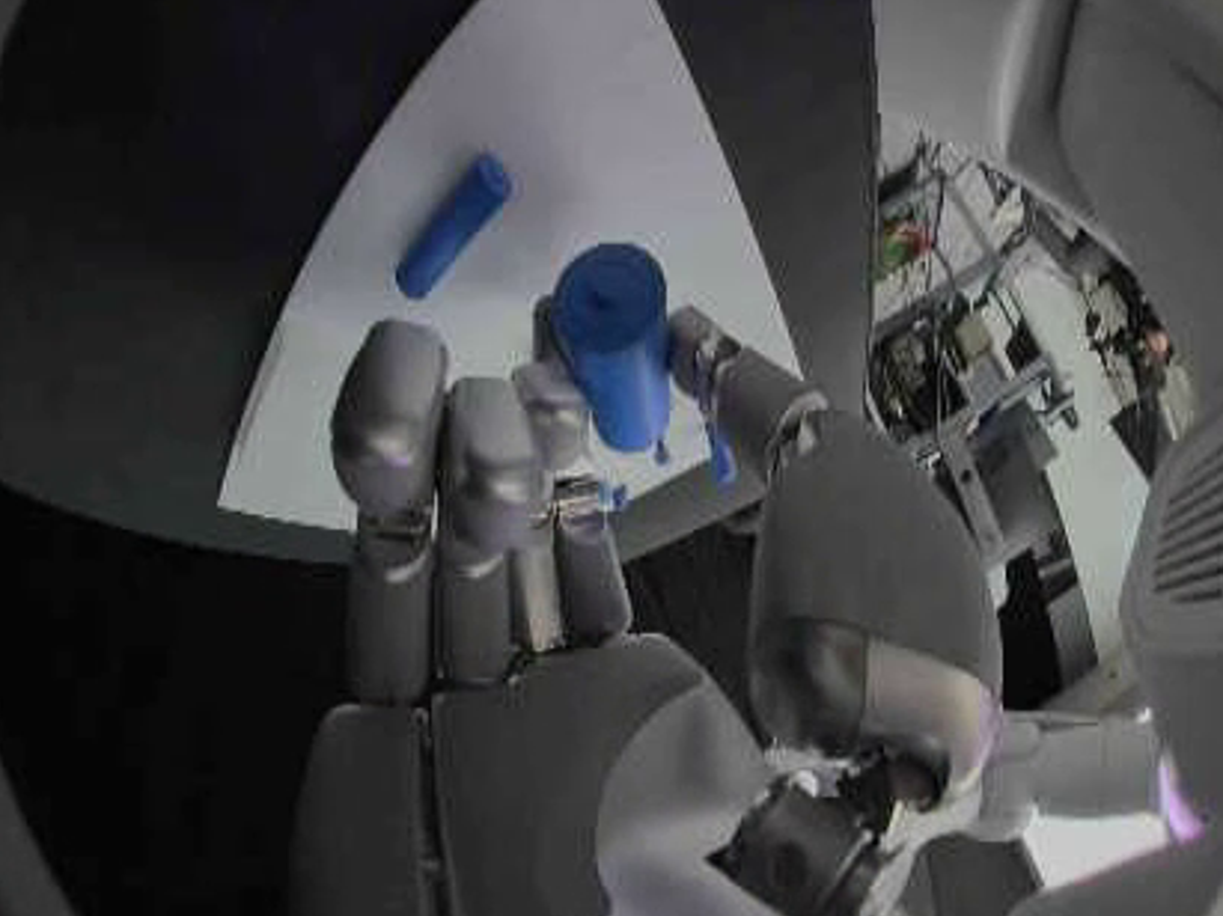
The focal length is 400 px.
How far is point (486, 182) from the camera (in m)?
0.110
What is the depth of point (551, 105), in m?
0.110
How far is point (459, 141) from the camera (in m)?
0.109
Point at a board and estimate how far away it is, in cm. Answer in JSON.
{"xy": [572, 84], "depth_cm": 10.6}
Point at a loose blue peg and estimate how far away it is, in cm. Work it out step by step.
Location: (453, 227)
Edges: (402, 290), (502, 163)
Size in the image = √((502 - 402)² + (290 - 163)²) = 162 px
Physical size ≈ 5.2 cm
Distance = focal length × physical size / size in the image = 400 × 5.2 / 162 = 12.8 cm
